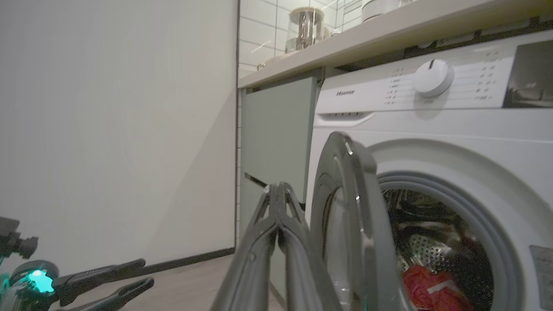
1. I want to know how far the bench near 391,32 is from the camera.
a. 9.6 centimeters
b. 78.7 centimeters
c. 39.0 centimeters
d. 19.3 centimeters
c
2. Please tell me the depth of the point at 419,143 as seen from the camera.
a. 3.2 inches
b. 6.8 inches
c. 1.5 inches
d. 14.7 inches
d
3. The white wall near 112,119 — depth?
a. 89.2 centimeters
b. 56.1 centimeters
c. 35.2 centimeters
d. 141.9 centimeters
a
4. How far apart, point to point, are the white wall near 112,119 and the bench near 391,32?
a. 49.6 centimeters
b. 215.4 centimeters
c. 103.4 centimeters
c
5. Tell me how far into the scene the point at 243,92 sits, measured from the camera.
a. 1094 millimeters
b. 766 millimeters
a
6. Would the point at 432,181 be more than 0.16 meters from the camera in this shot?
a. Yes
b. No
a
